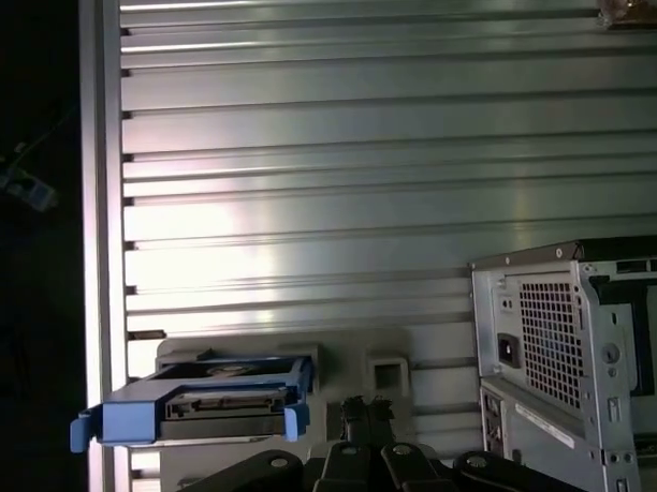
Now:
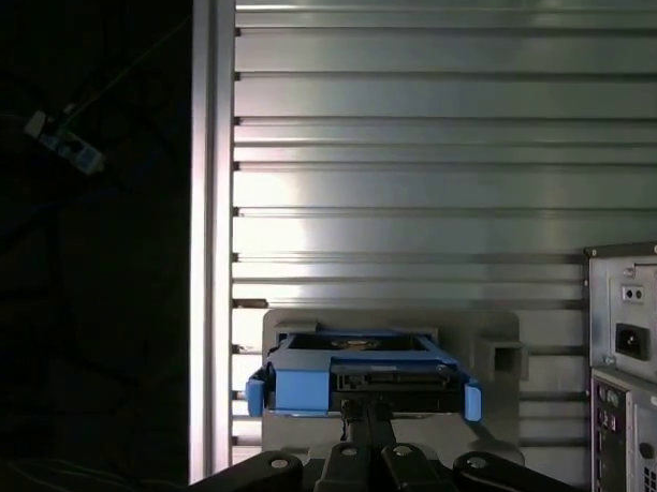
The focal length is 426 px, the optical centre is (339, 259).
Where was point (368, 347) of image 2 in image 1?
[239, 373]
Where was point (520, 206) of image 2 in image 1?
[404, 224]
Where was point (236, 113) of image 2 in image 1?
[126, 150]
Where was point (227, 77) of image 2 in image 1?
[115, 116]
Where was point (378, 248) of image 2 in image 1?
[268, 273]
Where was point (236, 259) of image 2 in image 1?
[133, 292]
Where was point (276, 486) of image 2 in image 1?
on the gripper
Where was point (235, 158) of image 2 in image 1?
[126, 193]
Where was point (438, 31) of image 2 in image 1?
[317, 62]
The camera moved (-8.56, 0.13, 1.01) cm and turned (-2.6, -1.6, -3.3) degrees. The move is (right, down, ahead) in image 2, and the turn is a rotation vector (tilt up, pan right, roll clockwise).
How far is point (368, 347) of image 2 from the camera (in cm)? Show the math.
In image 1: (239, 373)
Lens distortion: small
Corrected for the turn = (239, 373) rotated by (2.6, 1.6, 3.3) degrees = (247, 346)
Disparity in x = 247 - 368 = -121 px
Pixels from centre = 247 - 339 = -92 px
Depth = (focal length * move right - pixels from centre * move ahead) / disparity = (426 * (-8.56) - (-92) * 1.01) / (-121) = (-3646.56 - (-92.92)) / (-121) = -3553.64 / (-121) = 29.4 cm
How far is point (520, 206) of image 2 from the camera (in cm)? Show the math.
In image 1: (404, 224)
Lens distortion: small
Corrected for the turn = (404, 224) rotated by (2.6, 1.6, 3.3) degrees = (419, 208)
Disparity in x = 419 - 520 = -101 px
Pixels from centre = 419 - 339 = 80 px
Depth = (focal length * move right - pixels from centre * move ahead) / disparity = (426 * (-8.56) - 80 * 1.01) / (-101) = (-3646.56 - 80.8) / (-101) = -3727.36 / (-101) = 36.9 cm
